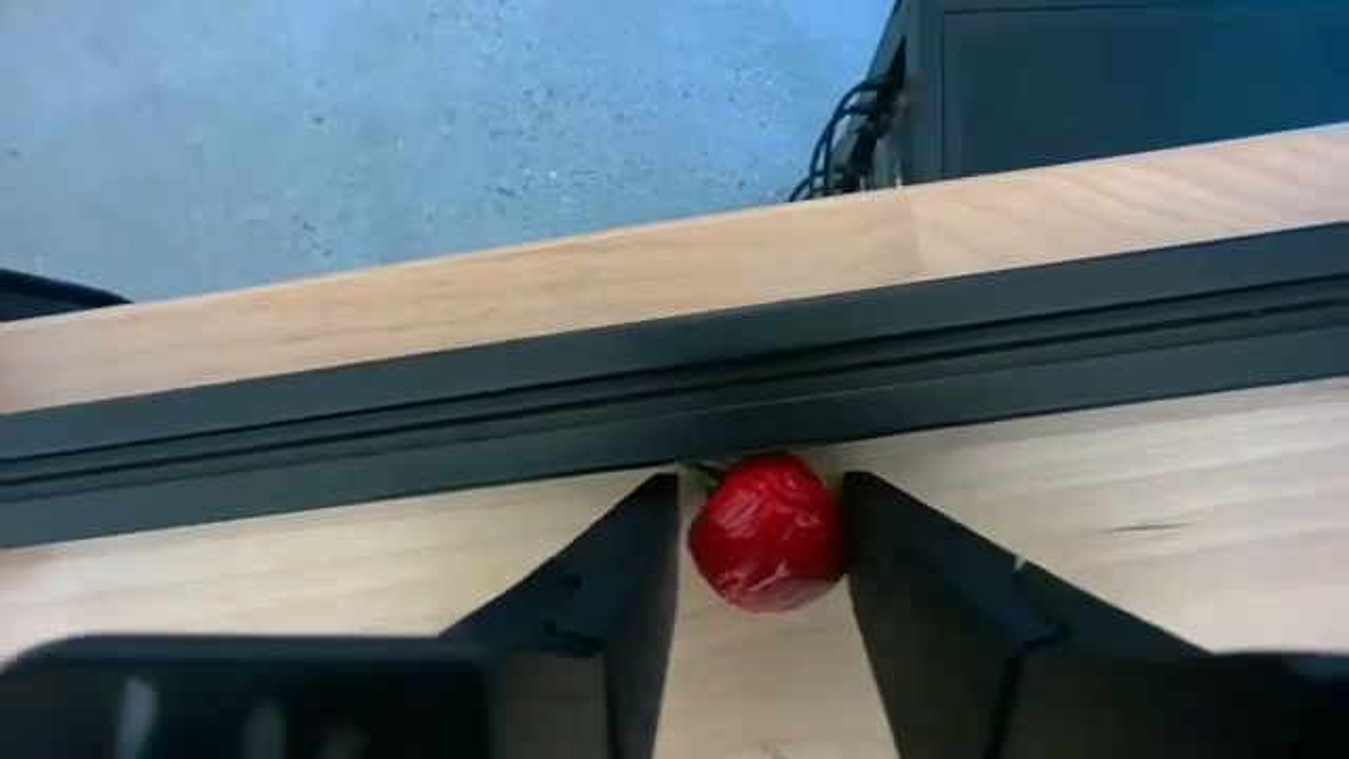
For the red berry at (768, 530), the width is 2.1 cm.
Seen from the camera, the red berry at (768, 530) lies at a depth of 9.0 cm.
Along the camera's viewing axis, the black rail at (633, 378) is 9.6 cm out.
